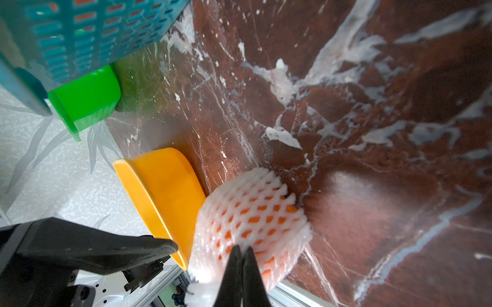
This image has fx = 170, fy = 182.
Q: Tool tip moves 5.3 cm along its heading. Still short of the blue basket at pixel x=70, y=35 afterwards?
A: No
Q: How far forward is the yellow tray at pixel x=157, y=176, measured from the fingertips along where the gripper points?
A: Around 0.106 m
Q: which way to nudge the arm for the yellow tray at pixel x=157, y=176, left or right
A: Left
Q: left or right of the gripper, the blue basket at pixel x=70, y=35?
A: Left
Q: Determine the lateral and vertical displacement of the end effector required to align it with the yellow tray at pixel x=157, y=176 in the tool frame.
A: Left by 0.097 m, down by 0.023 m
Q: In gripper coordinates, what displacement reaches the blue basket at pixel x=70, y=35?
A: Left by 0.075 m, up by 0.098 m, forward by 0.026 m
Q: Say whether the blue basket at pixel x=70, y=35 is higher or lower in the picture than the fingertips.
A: Higher
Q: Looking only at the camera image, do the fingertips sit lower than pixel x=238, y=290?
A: No
